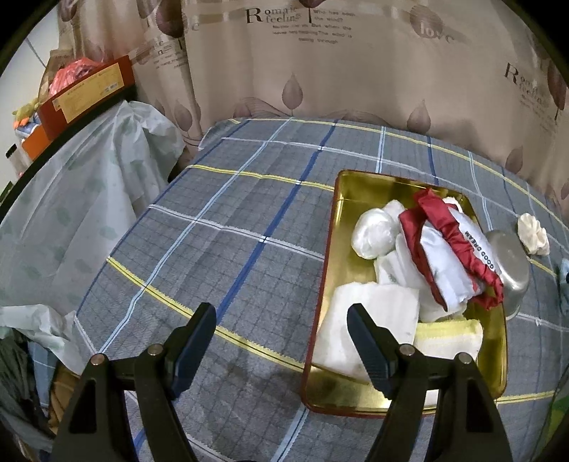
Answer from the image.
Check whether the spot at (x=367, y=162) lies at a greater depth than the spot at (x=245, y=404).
yep
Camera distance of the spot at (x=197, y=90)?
38 centimetres
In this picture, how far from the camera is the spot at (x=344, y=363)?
13 centimetres
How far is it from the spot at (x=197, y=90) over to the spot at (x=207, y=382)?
54 centimetres
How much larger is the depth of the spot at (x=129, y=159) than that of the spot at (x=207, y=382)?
40 centimetres
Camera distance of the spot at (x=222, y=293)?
21 centimetres
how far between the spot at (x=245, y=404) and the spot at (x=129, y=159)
74 centimetres
